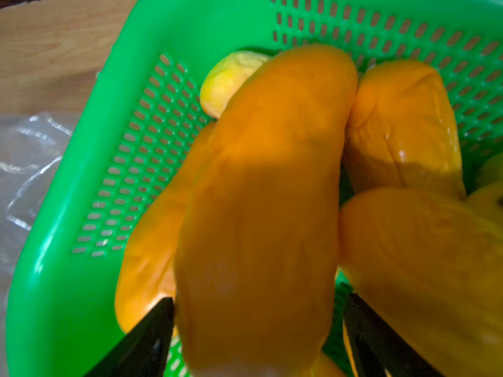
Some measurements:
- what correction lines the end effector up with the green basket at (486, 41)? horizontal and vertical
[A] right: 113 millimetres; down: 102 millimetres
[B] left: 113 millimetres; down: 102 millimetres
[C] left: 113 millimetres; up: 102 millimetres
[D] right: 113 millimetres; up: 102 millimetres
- D
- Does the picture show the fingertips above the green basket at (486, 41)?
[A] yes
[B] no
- B
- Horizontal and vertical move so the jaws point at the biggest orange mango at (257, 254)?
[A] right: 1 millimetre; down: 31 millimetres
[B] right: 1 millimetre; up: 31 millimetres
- B
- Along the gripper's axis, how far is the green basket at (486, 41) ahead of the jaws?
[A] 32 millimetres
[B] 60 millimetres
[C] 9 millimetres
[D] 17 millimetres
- B
